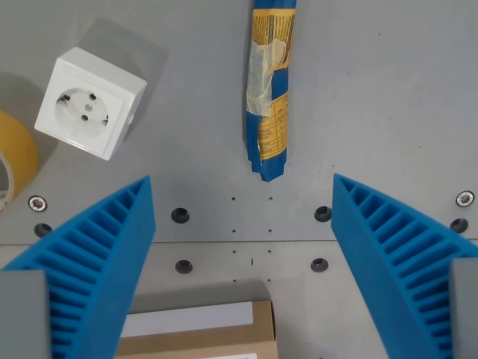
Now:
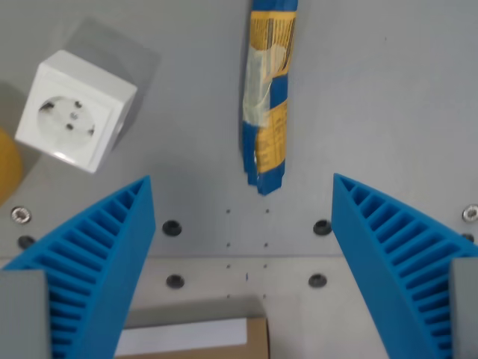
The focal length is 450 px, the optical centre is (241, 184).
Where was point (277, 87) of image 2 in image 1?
[278, 79]
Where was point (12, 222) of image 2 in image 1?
[30, 210]
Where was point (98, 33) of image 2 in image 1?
[111, 30]
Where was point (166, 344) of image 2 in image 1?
[175, 326]
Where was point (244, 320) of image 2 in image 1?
[250, 303]
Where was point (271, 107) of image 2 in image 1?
[273, 98]
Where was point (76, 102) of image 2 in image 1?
[91, 94]
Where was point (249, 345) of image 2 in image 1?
[255, 326]
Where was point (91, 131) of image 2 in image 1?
[105, 121]
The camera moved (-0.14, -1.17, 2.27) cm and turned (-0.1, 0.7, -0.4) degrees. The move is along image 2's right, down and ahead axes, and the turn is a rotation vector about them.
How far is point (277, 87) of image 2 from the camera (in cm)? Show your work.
In image 1: (278, 79)
Lens distortion: small
Without the rotation = (278, 79) rotated by (0.1, -0.7, 0.4) degrees = (273, 79)
Shift in y = 79 - 87 = -8 px, too small to triangulate
Depth by eye ~ 34.0 cm
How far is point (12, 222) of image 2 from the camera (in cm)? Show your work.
In image 1: (30, 210)
Lens distortion: small
Without the rotation = (30, 210) rotated by (0.1, -0.7, 0.4) degrees = (23, 208)
Shift in y = 208 - 222 = -14 px
Pixels from centre = 208 - 184 = 24 px
Depth = (focal length * move down - pixels from centre * move ahead) / shift = (450 * (-1.17) - 24 * 2.27) / (-14) = (-526.5 - 54.48) / (-14) = -580.98 / (-14) = 41.5 cm
